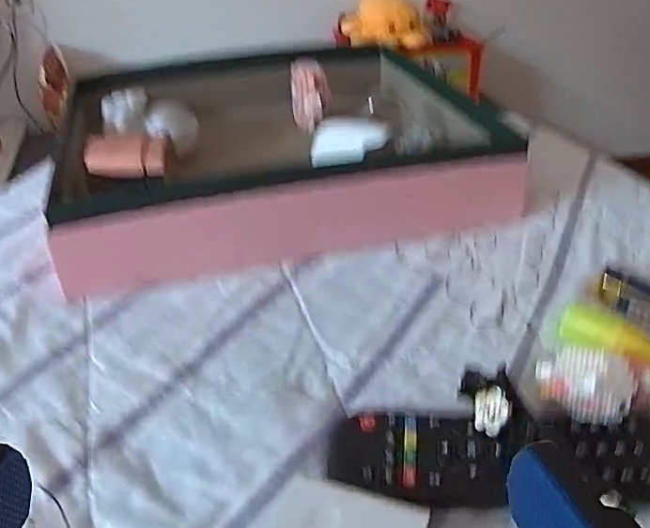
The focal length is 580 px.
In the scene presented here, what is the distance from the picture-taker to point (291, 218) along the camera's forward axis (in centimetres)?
31.1

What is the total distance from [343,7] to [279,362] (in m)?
1.341

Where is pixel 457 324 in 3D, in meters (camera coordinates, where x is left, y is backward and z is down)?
(-0.067, -0.284, 0.030)

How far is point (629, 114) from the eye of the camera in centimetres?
191.2

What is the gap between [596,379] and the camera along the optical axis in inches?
8.25

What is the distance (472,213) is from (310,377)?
15.7cm

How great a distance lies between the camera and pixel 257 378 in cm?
25.3

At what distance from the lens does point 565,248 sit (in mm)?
338

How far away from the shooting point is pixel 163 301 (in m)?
0.294

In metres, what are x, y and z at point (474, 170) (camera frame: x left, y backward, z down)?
(-0.089, -0.331, -0.055)

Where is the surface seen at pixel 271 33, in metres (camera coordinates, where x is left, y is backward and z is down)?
(0.124, -1.379, -0.585)

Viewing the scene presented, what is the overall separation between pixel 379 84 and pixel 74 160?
303mm

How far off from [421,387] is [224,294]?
11.5cm

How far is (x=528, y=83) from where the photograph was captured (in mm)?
1701

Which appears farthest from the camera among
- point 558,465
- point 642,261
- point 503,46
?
point 503,46

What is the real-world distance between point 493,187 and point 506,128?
1.64 inches

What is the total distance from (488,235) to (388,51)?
234mm

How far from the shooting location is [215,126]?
1.556 feet

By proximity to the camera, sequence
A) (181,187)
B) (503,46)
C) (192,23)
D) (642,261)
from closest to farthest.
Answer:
(181,187) → (642,261) → (192,23) → (503,46)

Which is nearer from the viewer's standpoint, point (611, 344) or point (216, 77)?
point (611, 344)

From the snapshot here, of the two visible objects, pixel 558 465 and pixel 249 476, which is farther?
pixel 249 476

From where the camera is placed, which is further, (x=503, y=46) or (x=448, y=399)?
(x=503, y=46)

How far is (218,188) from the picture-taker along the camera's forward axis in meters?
0.289
